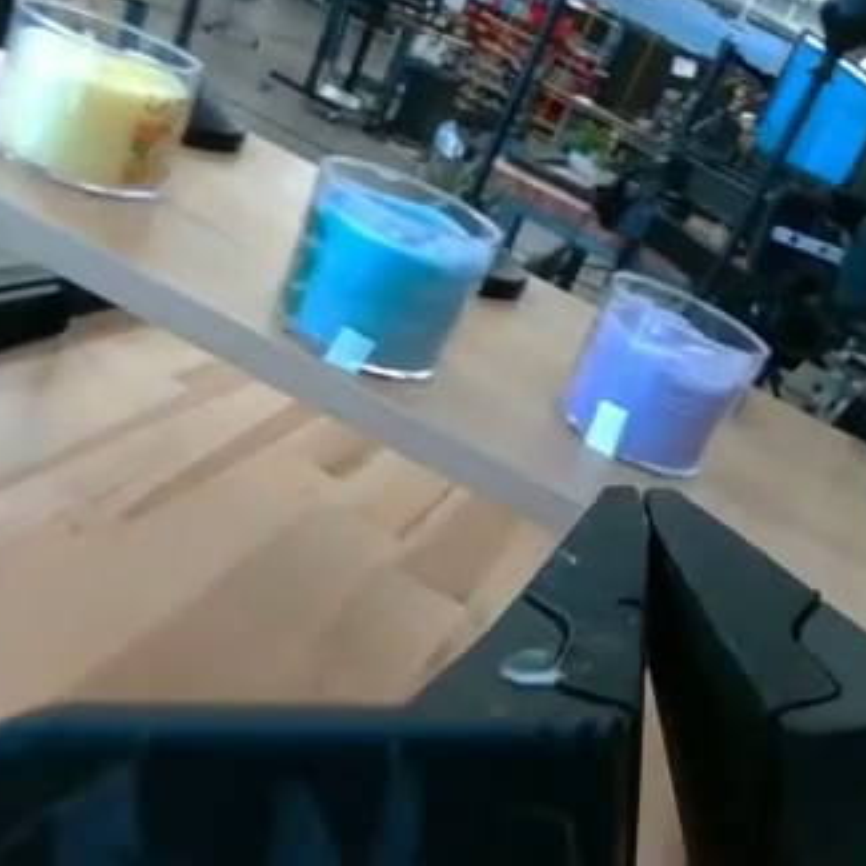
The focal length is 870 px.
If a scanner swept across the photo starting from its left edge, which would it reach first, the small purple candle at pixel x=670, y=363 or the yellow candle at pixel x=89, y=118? the yellow candle
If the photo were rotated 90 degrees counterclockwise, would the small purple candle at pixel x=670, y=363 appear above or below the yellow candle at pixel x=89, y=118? above
